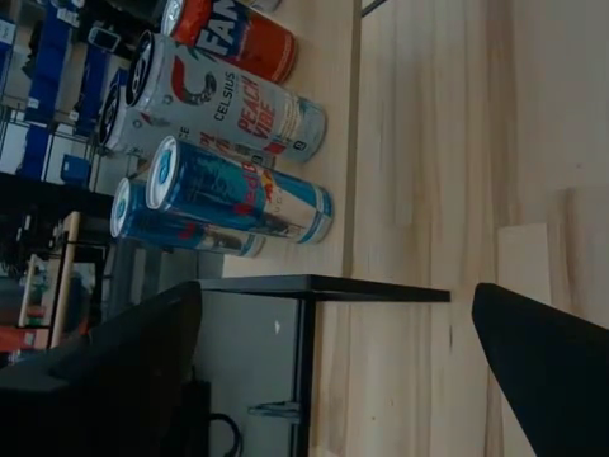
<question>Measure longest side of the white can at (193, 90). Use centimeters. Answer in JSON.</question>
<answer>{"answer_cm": 15.7}</answer>
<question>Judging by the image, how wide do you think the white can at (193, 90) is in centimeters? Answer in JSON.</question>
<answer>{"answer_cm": 5.1}</answer>
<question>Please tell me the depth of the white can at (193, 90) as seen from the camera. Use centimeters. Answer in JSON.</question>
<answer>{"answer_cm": 28.1}</answer>
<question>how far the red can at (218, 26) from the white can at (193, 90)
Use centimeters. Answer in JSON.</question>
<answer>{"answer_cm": 12.3}</answer>
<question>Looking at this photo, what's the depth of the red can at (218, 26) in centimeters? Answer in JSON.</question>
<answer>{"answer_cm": 36.6}</answer>
